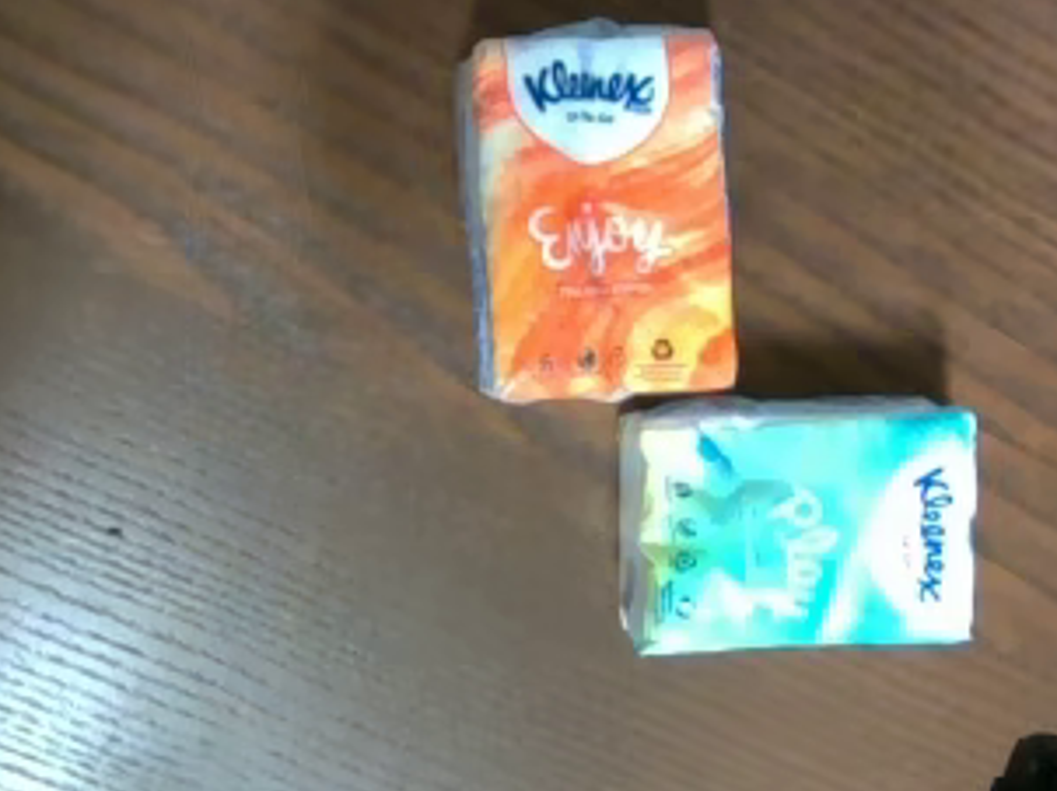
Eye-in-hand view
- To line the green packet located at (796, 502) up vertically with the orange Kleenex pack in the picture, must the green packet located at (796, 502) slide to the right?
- no
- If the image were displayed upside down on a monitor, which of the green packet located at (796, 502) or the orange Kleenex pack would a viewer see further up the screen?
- the green packet
